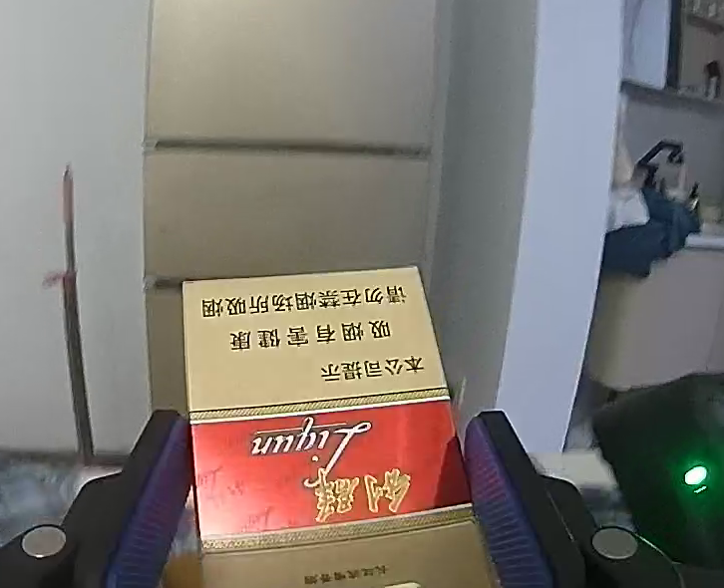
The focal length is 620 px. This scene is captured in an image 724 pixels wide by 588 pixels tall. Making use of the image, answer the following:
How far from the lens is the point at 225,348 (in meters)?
0.13

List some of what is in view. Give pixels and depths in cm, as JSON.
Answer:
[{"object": "red-and-gold pack", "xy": [319, 458], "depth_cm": 12.1}]

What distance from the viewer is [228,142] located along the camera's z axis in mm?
1017

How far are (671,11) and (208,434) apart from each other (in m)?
2.19

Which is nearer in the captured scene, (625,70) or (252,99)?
(252,99)

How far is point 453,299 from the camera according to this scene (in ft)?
5.38

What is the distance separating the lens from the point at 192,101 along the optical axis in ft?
3.22

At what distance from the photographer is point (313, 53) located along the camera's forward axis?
1.01 metres

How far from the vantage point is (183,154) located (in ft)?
3.29

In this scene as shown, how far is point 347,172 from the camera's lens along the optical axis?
1.09 metres

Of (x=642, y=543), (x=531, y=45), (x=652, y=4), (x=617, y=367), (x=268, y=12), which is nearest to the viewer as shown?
(x=642, y=543)

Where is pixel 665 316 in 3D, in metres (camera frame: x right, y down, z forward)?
(0.797, 0.066, 1.469)

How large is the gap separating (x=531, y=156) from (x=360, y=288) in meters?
1.22

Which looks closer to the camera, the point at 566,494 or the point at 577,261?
the point at 566,494

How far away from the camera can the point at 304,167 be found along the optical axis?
106.6 centimetres

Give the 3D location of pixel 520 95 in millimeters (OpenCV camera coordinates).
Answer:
(357, -439, 1286)

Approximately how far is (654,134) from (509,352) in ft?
3.32

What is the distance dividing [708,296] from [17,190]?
1856 mm
